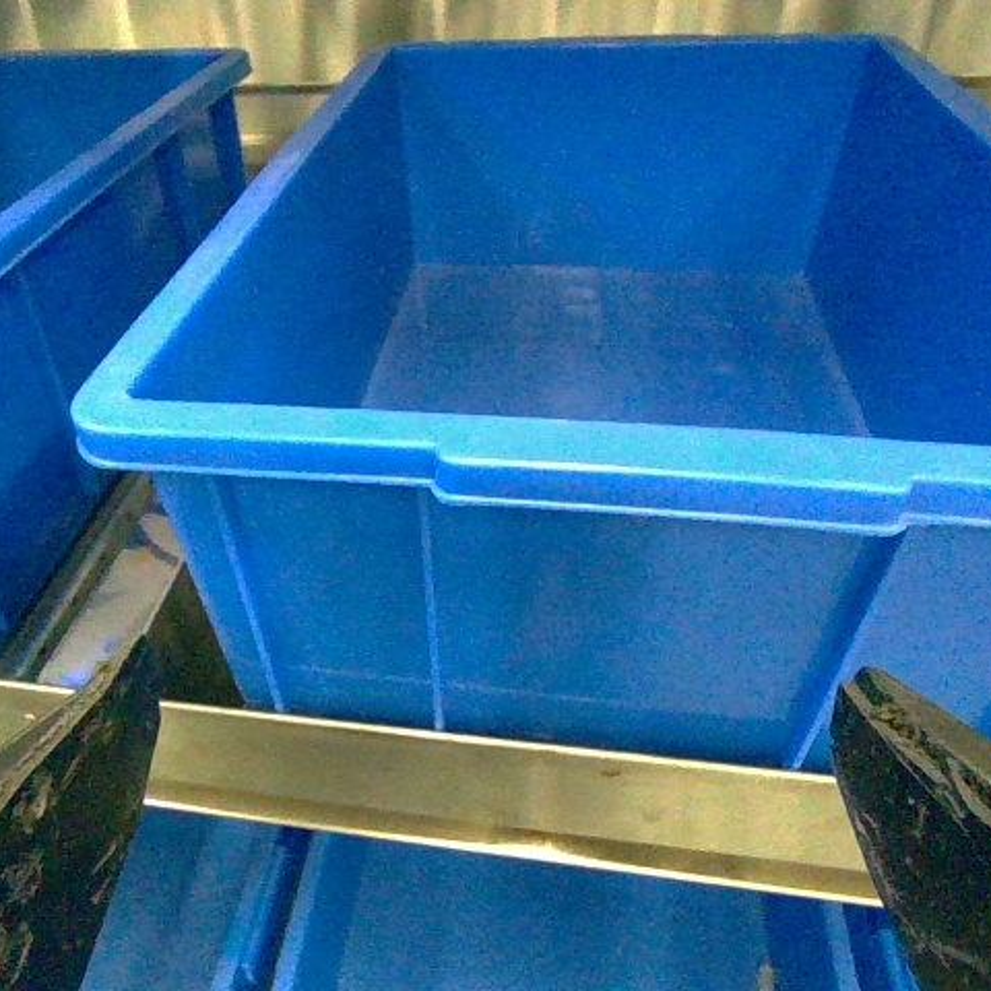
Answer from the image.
the box located at 591,475 depth from viewpoint ... 21.2 centimetres.
the rail located at 446,779 depth from viewpoint ... 32.5 centimetres.
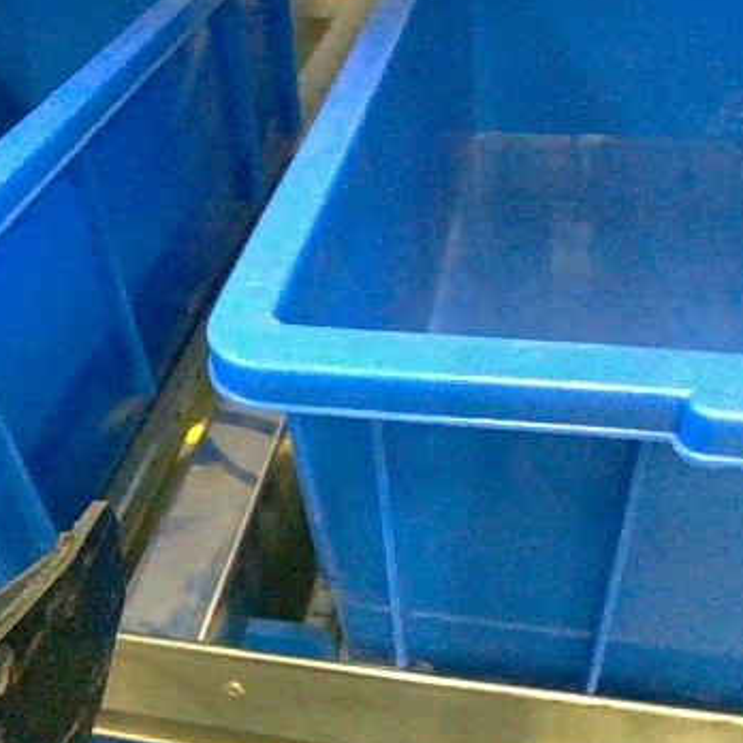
the box located at 680,400 depth from viewpoint ... 18.3 centimetres.
the metal frame bar located at 421,712 depth from viewpoint ... 30.8 centimetres.
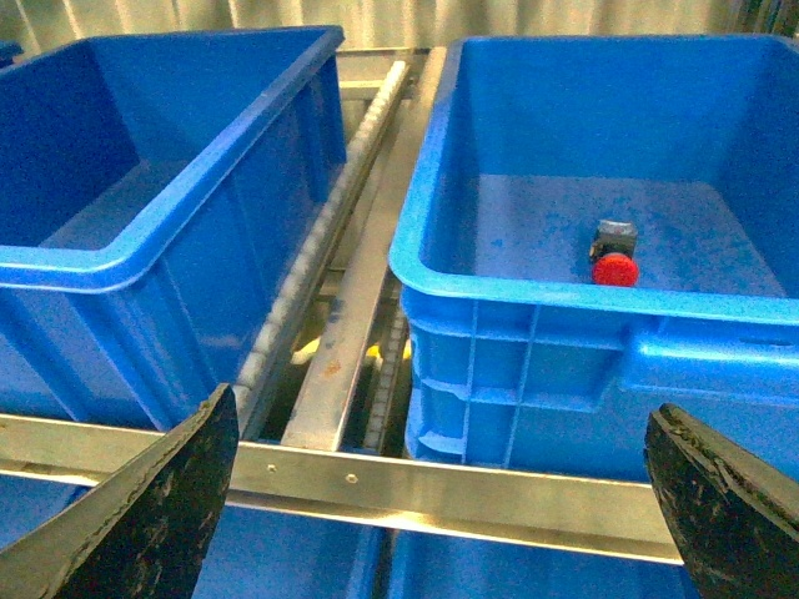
the red button located at 614,268 depth from viewpoint ... 44.5 centimetres.
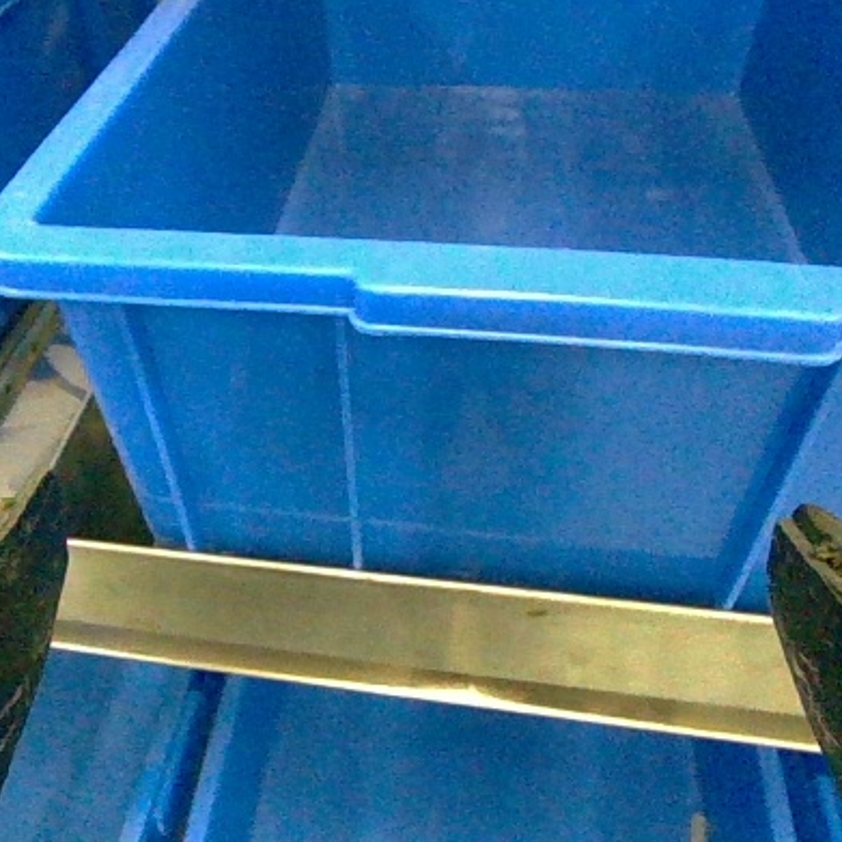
the empty box located at 517,304 depth from viewpoint ... 21.1 centimetres.
